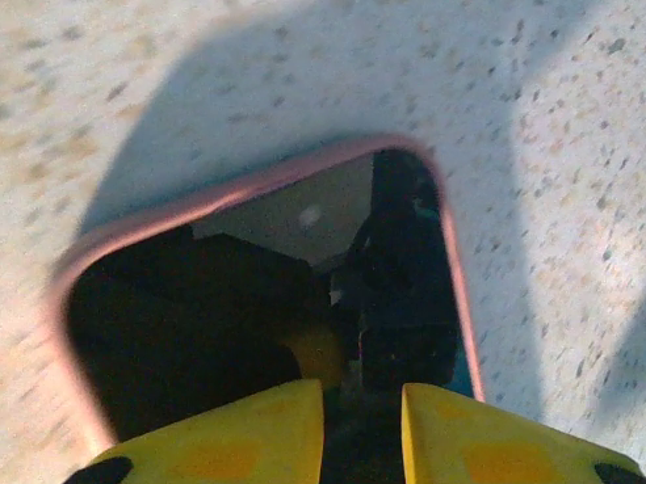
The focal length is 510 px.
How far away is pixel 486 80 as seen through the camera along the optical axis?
116 millimetres

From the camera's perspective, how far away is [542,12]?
11.9 cm

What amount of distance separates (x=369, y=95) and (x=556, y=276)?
0.079m

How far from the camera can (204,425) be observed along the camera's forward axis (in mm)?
75

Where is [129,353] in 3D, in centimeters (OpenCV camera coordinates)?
(-3.2, 1.9, 8.8)

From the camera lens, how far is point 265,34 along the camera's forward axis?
91mm

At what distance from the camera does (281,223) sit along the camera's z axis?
0.096 meters

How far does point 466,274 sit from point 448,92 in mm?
44

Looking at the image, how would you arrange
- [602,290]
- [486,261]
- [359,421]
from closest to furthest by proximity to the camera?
[359,421]
[486,261]
[602,290]

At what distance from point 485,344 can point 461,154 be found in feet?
0.169

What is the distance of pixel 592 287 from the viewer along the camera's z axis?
15.1 centimetres

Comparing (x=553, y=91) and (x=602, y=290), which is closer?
(x=553, y=91)

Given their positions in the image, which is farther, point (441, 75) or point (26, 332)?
point (441, 75)

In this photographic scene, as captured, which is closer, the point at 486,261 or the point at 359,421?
the point at 359,421

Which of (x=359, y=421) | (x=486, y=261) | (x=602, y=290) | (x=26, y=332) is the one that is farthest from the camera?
(x=602, y=290)

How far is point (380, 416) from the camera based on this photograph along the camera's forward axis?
0.359ft

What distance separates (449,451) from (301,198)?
5.1 centimetres

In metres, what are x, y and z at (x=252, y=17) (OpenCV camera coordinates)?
(-0.012, -0.040, 0.089)

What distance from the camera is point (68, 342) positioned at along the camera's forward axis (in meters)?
0.087

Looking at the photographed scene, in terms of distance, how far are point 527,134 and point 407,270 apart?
50 millimetres

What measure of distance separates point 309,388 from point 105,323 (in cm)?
3.5

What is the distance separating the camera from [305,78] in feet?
0.315

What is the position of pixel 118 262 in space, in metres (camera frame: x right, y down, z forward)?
(-0.033, 0.003, 0.086)
